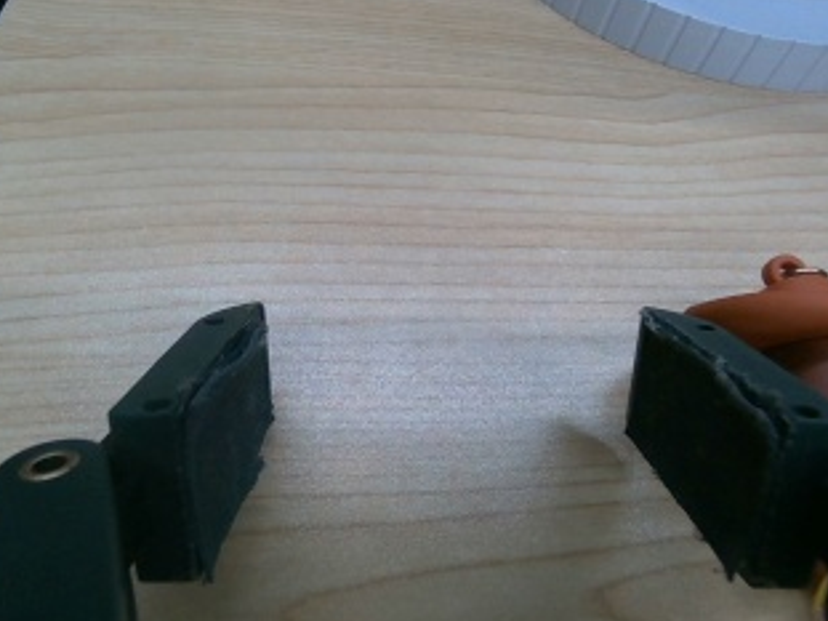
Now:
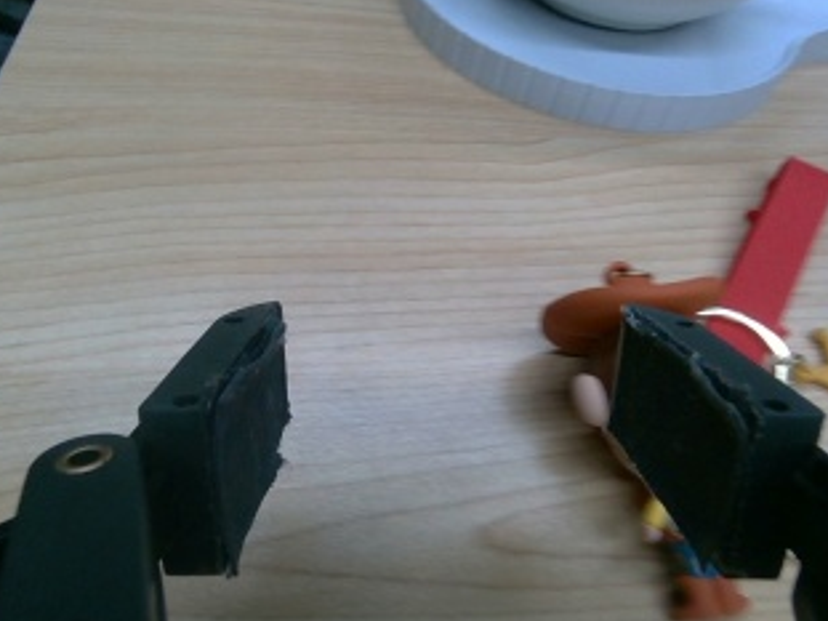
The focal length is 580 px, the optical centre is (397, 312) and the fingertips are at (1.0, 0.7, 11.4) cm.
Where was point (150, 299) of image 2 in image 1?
[184, 269]
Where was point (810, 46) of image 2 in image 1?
out of view
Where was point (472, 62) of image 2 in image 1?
out of view
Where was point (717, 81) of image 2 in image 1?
out of view
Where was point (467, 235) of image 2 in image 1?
[569, 208]
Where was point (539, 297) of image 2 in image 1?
[657, 290]
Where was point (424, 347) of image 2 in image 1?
[519, 347]
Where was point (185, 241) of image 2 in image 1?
[228, 198]
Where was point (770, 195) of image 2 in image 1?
out of view
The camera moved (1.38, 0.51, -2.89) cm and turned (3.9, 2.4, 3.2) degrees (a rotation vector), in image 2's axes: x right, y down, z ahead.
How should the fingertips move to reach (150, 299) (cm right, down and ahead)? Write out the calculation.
Match in image 1: (184, 269)
Lens distortion: small
With the camera's turn undone = (184, 269) rotated by (-3.9, -2.4, -3.2) degrees = (155, 321)
Parallax in y = 321 - 299 = 22 px
Pixels from centre = 321 - 312 = 9 px
Depth = (focal length * move down - pixels from centre * move ahead) / parallax = (580 * 0.51 - 9 * (-2.89)) / 22 = (295.8 - (-26.01)) / 22 = 321.81 / 22 = 14.6 cm
Right of the camera = (x - centre x) * depth / focal length = (150 - 397) * 14.6 / 580 = -6.2 cm
Down from the camera = (y - centre y) * depth / focal length = (299 - 312) * 14.6 / 580 = -0.3 cm
Offset = (right, down, depth) - fingertips = (-6.2, -0.3, 14.6) - (1.0, 0.7, 11.4) = (-7.2, -1.0, 3.2) cm
Between the fingers? no
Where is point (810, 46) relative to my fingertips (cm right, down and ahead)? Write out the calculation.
Match in image 1: out of view, so can't triangulate
Depth: about 24.5 cm
Right of the camera: about 17.7 cm
Down from the camera: about -11.4 cm
Offset = (right, down, depth) - fingertips = (17.7, -11.4, 24.5) - (1.0, 0.7, 11.4) = (16.7, -12.1, 13.1) cm
Between the fingers? no
